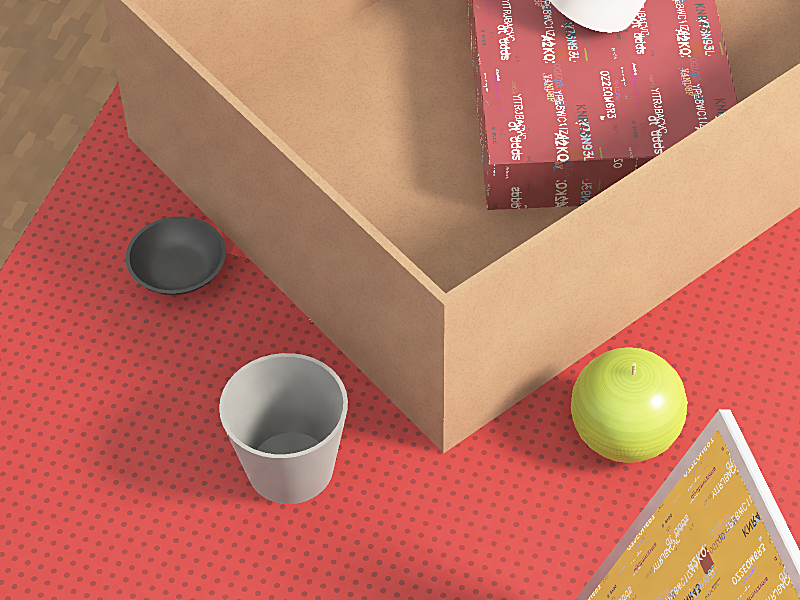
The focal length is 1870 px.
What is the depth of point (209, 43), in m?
1.51
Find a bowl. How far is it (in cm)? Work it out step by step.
Pixel: (175, 255)
Opposite edges: (126, 255), (225, 255)
Size in pixels = 225 - 126 = 99 px
True size ~ 7.5 cm
Distance = focal length * true size / size in pixels = 1870 * 7.5 / 99 = 141.7 cm
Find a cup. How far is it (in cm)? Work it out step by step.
Pixel: (285, 422)
Opposite edges: (261, 358), (323, 489)
Size in pixels = sqrt((323 - 261)**2 + (489 - 358)**2) = 145 px
True size ~ 10.1 cm
Distance = focal length * true size / size in pixels = 1870 * 10.1 / 145 = 130.3 cm
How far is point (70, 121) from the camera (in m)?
2.74
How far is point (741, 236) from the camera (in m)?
1.43
